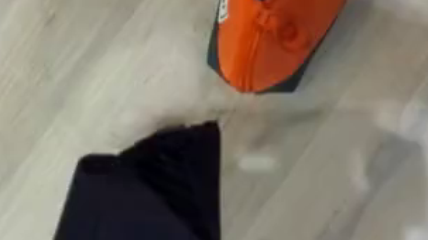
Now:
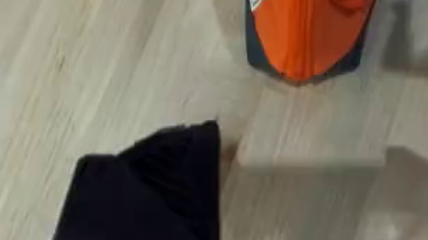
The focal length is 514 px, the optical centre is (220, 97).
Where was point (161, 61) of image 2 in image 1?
[136, 40]
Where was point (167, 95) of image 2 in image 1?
[133, 70]
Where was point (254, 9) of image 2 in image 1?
[220, 22]
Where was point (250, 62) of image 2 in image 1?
[208, 63]
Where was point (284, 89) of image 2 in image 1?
[231, 92]
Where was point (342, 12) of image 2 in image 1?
[284, 49]
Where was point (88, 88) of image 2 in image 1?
[69, 46]
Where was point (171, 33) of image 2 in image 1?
[150, 18]
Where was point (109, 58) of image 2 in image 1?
[92, 25]
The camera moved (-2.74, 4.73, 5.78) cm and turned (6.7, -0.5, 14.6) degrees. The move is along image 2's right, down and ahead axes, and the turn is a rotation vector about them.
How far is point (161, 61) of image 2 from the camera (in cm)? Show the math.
Match in image 1: (136, 40)
Lens distortion: small
With the camera's turn undone = (136, 40) rotated by (-6.7, 0.5, -14.6) degrees = (137, 122)
Parallax in y = 122 - 61 = 61 px
Pixels from centre = 122 - 97 = 25 px
Depth = (focal length * move down - pixels from centre * move ahead) / parallax = (514 * 4.73 - 25 * 5.78) / 61 = (2431.22 - 144.5) / 61 = 2286.72 / 61 = 37.5 cm
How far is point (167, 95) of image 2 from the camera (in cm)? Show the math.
Match in image 1: (133, 70)
Lens distortion: small
With the camera's turn undone = (133, 70) rotated by (-6.7, 0.5, -14.6) degrees = (141, 152)
Parallax in y = 152 - 95 = 57 px
Pixels from centre = 152 - 97 = 55 px
Depth = (focal length * move down - pixels from centre * move ahead) / parallax = (514 * 4.73 - 55 * 5.78) / 57 = (2431.22 - 317.9) / 57 = 2113.32 / 57 = 37.1 cm
